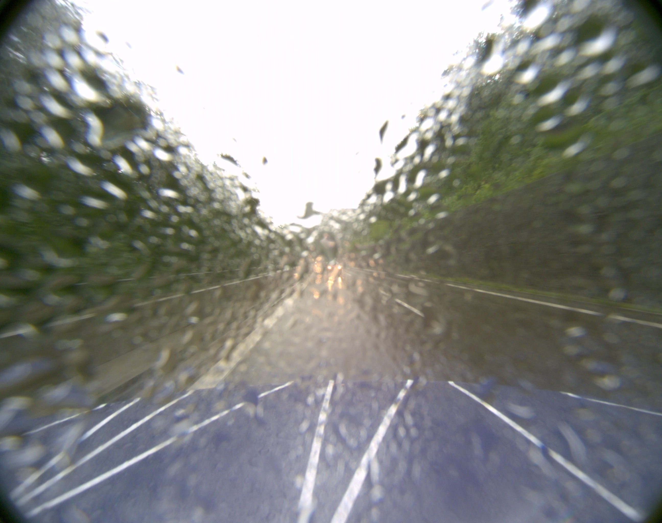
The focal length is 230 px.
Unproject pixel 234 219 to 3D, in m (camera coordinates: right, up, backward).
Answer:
(-13.40, 6.05, -31.72)

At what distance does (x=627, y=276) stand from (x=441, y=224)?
43.2ft

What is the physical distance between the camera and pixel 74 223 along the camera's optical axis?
567 inches

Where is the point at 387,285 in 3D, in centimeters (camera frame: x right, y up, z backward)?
(329, -127, -1397)

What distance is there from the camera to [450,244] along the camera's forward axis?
651 inches

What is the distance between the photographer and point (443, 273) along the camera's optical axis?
16.3m

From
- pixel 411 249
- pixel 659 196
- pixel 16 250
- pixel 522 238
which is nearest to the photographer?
pixel 659 196

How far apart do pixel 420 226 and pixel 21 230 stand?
2537 centimetres

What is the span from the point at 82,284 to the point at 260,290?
5.50 meters

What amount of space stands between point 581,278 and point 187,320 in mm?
11484

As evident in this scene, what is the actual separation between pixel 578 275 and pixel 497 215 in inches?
235

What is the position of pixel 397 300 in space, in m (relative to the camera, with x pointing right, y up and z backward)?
(2.51, -1.39, -8.92)

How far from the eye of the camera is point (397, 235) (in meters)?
30.3

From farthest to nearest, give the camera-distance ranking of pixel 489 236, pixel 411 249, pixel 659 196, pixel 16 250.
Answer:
pixel 411 249 > pixel 489 236 > pixel 16 250 > pixel 659 196

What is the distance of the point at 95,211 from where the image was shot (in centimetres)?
1494

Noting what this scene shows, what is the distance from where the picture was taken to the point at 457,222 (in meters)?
16.7

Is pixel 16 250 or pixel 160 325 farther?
pixel 16 250

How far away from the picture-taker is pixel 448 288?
11.5 m

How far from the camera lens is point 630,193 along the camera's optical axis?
686cm

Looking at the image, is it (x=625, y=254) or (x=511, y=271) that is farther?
(x=511, y=271)

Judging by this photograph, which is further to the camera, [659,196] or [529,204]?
[529,204]

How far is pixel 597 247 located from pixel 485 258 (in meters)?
5.16

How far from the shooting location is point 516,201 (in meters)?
11.6
